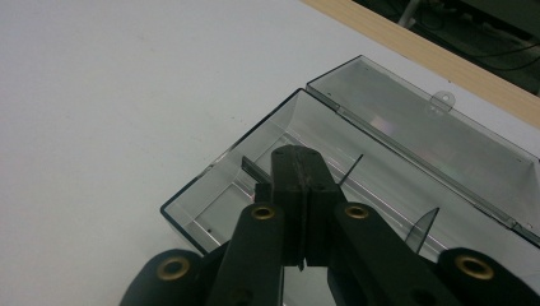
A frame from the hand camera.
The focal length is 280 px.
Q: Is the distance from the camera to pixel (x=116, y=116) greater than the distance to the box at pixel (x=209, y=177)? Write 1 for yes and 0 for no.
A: 1
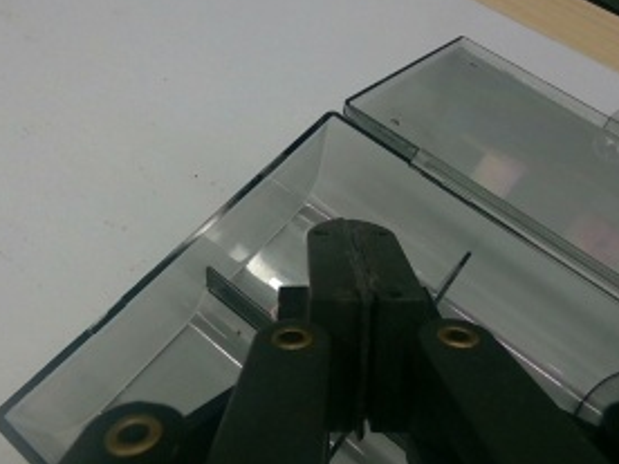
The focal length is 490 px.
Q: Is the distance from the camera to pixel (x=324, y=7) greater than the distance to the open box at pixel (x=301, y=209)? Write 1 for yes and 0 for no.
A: 1
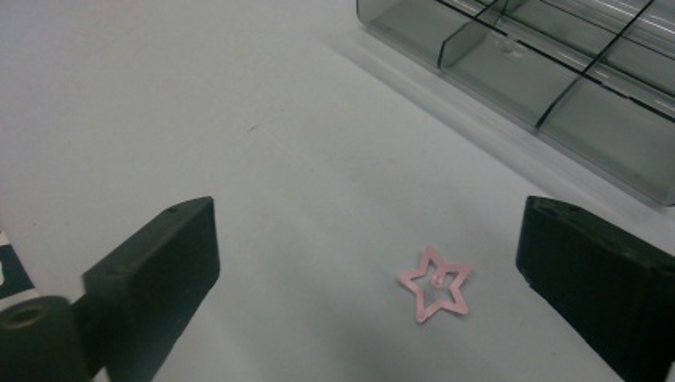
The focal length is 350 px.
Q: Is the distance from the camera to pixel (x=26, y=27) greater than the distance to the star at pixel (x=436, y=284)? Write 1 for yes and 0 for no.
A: 1
